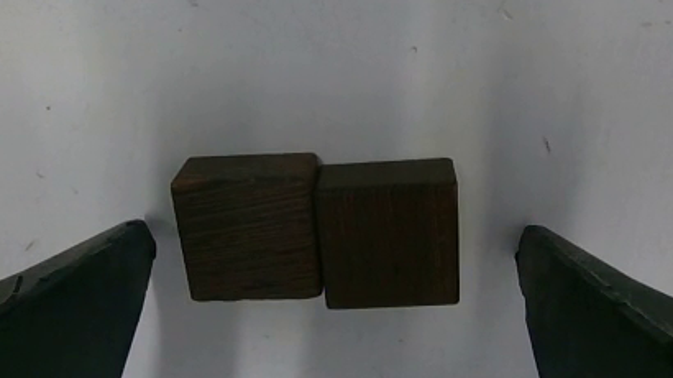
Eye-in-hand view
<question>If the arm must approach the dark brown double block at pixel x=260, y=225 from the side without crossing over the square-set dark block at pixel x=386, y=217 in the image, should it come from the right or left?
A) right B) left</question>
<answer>B) left</answer>
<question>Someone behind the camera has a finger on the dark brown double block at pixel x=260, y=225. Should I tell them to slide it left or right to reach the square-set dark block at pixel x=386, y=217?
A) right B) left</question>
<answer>A) right</answer>
